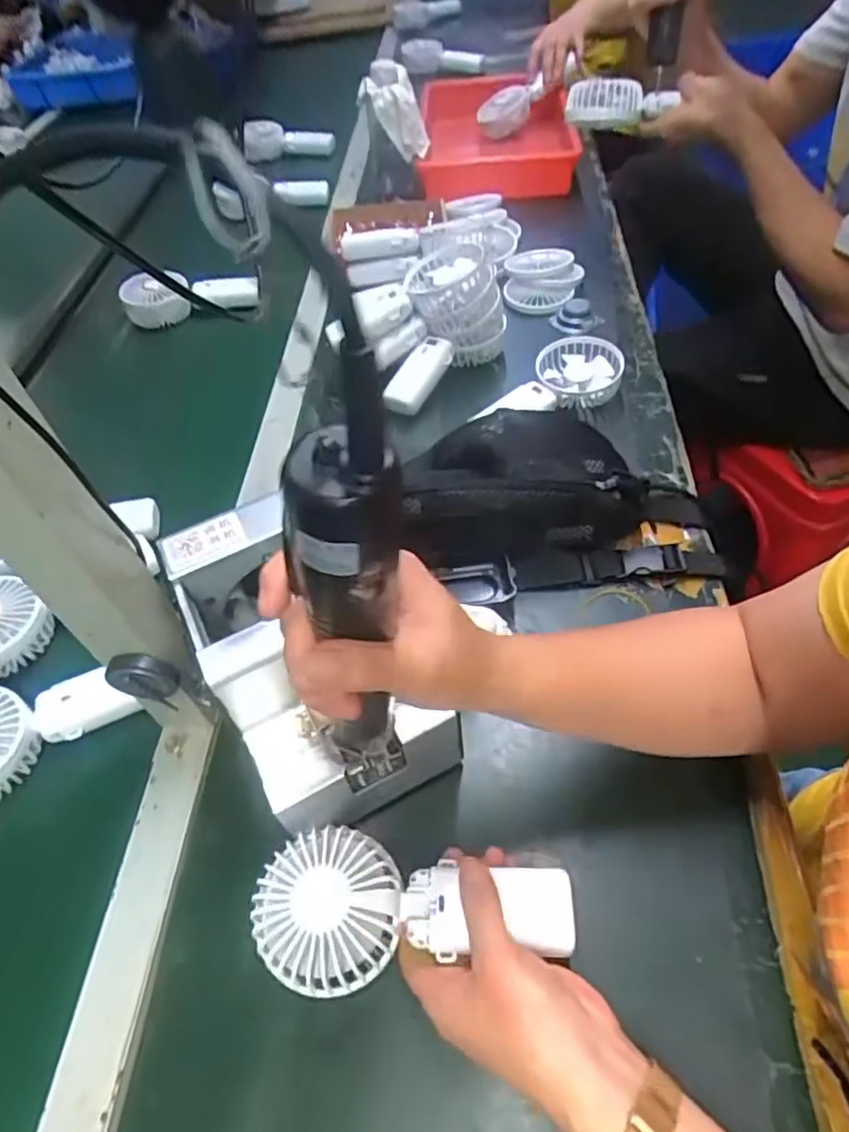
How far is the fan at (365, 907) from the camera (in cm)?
37.9
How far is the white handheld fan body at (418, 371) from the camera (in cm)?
70.3
